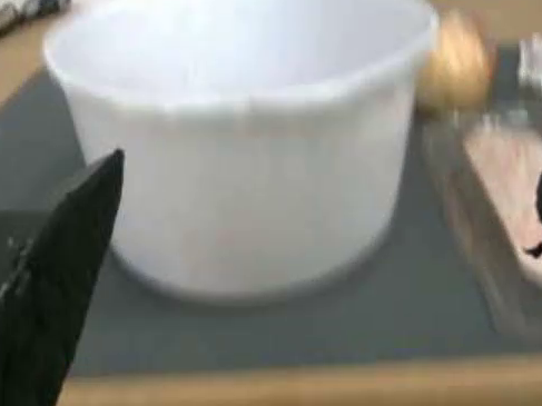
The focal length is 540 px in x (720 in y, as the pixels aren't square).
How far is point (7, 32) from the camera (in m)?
0.718
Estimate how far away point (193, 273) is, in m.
0.273
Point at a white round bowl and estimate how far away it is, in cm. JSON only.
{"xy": [255, 162], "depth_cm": 23.9}
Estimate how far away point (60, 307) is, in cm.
9.7
